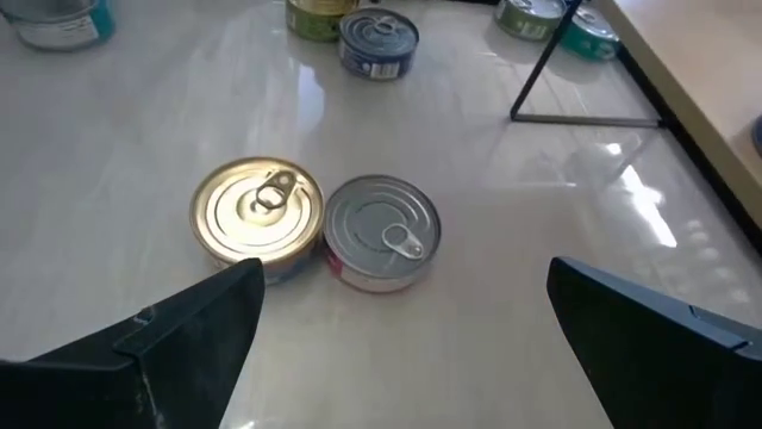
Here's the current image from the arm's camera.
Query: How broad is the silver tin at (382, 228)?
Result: 3.2 in
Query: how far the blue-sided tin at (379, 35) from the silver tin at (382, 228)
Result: 9.5 in
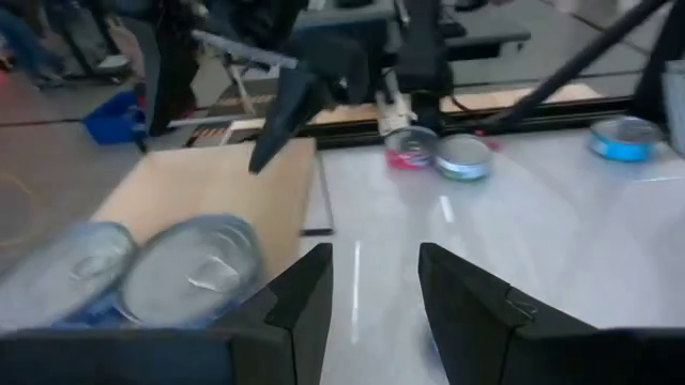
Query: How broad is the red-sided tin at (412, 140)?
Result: 3.1 in
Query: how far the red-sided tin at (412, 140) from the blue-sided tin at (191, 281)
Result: 17.9 in
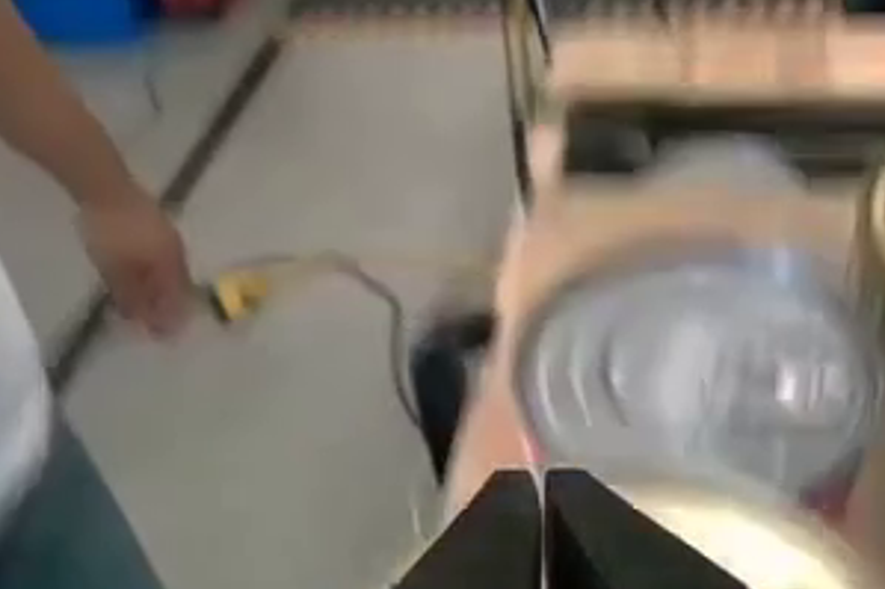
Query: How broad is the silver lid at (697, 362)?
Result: 3.2 in
